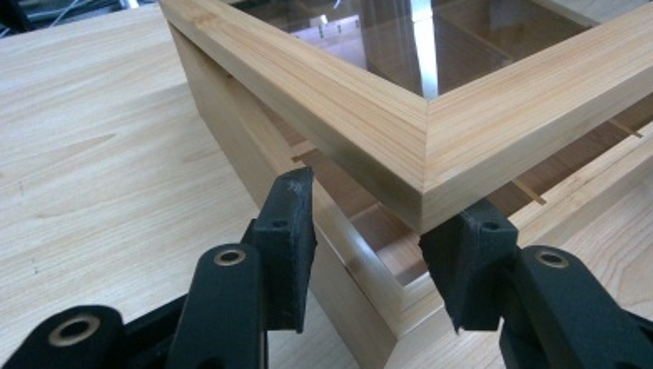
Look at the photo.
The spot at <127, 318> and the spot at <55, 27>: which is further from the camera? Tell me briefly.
My answer is the spot at <55, 27>.
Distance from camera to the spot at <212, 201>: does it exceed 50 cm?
Nope
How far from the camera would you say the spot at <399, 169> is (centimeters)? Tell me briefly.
Its depth is about 7.4 cm.
